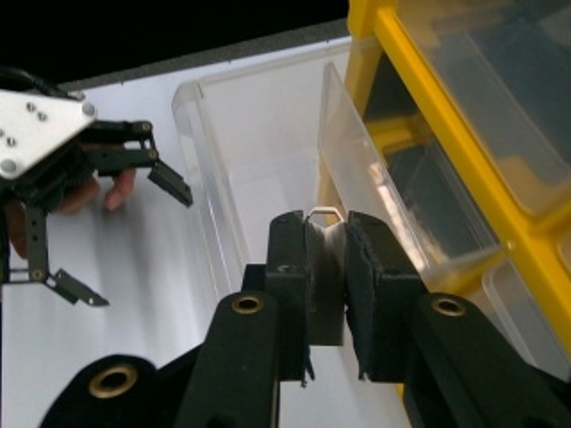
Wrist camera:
From where the picture was taken, the drawer located at <266, 134> is about 23.0 centimeters away.
From where the picture was taken, pixel <518, 318> is about 13.7 centimeters away.
From where the picture was taken, the cabinet located at <482, 204> is about 14.1 centimeters away.
From where the picture was taken, pixel <170, 225> is about 36.5 centimeters away.
From where the picture was taken, pixel <341, 261> is about 9.2 centimeters away.
From where the picture was taken, pixel <20, 232> is about 26.5 centimeters away.
In terms of distance to the camera, between pixel <109, 161> and pixel <243, 93> the larger belongs to pixel <109, 161>.
Looking through the camera, pixel <33, 409> is about 29.6 centimeters away.
